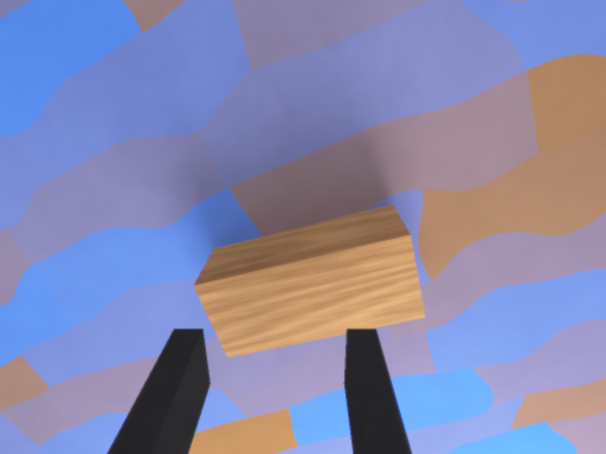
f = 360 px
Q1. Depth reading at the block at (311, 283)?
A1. The block at (311, 283) sits about 13.3 cm away.

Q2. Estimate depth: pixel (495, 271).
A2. It's about 16.4 cm away.

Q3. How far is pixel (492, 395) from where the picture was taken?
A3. The depth is 19.6 cm.

